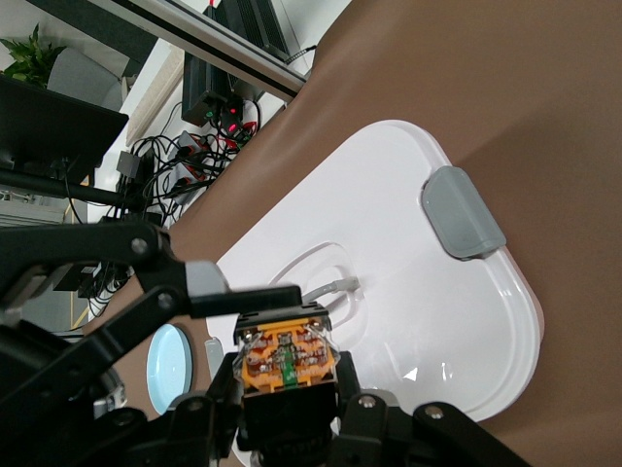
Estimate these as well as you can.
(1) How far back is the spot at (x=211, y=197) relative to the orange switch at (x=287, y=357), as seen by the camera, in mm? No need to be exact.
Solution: 651 millimetres.
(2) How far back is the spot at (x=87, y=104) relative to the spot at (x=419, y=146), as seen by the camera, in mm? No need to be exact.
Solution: 533 millimetres.
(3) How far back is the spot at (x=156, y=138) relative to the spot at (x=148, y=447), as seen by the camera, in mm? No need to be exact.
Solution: 975 millimetres.
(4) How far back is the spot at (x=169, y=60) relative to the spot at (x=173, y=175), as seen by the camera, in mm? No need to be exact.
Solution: 191 millimetres.
